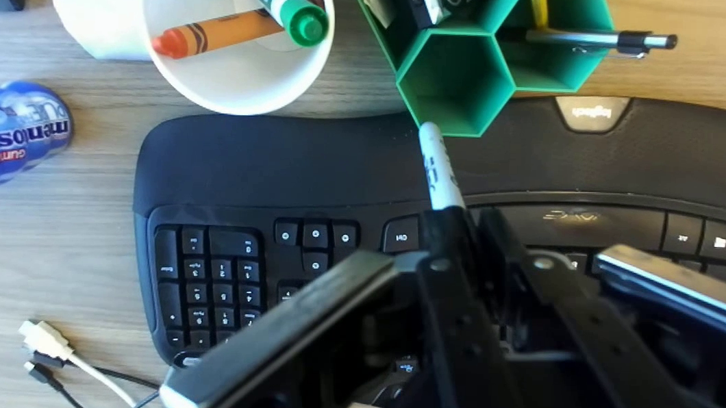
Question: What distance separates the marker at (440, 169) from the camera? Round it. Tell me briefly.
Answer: Maybe 19 centimeters.

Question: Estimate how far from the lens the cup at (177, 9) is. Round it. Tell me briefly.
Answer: 25 centimeters or so.

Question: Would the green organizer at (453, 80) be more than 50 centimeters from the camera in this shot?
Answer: No

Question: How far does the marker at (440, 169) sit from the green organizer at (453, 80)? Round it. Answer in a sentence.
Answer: That's roughly 14 centimeters.

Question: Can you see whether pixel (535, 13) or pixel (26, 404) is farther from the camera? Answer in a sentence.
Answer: Pixel (26, 404) is further away.

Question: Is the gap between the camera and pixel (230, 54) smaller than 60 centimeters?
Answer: Yes

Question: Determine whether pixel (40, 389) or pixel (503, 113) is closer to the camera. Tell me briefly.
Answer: Pixel (503, 113), by the look of it.

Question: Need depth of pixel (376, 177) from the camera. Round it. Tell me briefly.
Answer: Somewhere near 34 centimeters.

